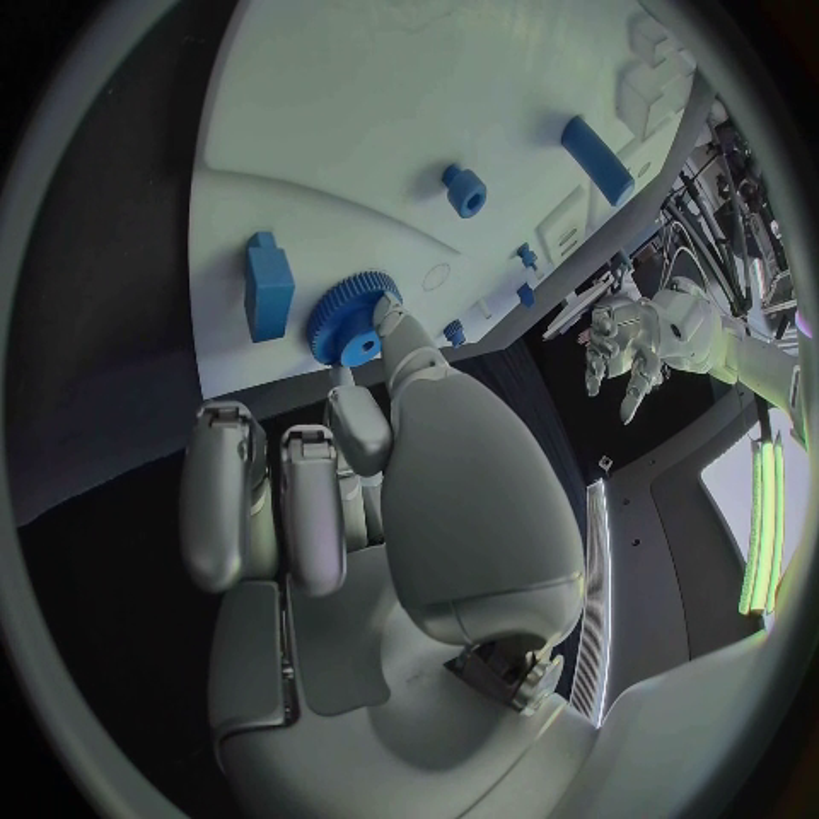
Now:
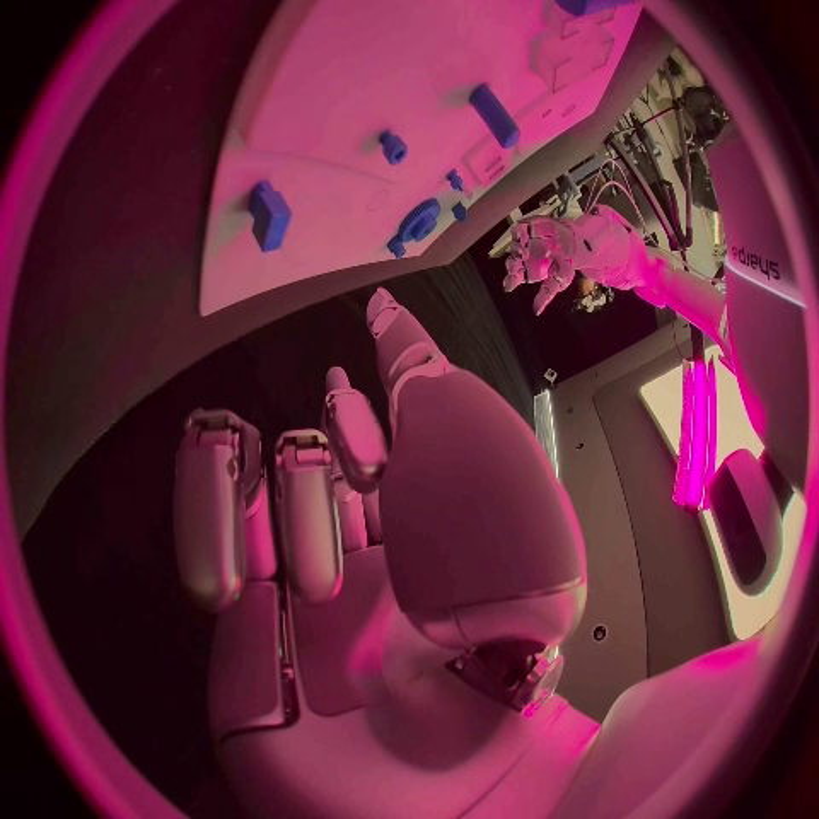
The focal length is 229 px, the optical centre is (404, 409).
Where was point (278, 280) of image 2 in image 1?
[307, 367]
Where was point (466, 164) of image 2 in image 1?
[540, 237]
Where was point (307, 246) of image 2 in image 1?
hidden
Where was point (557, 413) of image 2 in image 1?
[611, 506]
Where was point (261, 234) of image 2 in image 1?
[253, 314]
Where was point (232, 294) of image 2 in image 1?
[244, 379]
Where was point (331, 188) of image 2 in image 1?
[373, 253]
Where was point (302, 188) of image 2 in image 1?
[328, 249]
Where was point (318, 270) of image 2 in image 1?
hidden
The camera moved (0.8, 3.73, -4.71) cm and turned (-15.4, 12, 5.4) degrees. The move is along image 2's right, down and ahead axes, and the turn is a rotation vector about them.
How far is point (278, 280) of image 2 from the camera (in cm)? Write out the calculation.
Same point in image 1: (307, 367)
Lens distortion: too large to triangulate
Depth by eye ~ 17.4 cm
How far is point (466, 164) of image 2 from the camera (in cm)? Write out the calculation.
Same point in image 1: (540, 237)
Lens distortion: too large to triangulate
Depth by eye ~ 19.6 cm
